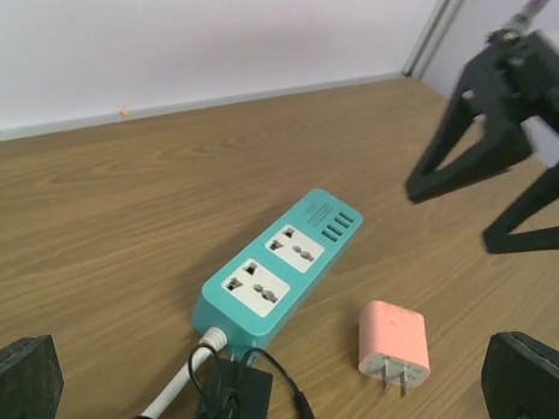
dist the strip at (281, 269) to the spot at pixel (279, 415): 0.089 m.
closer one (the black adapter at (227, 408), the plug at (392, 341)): The black adapter.
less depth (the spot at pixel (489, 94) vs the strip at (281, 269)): The spot at pixel (489, 94).
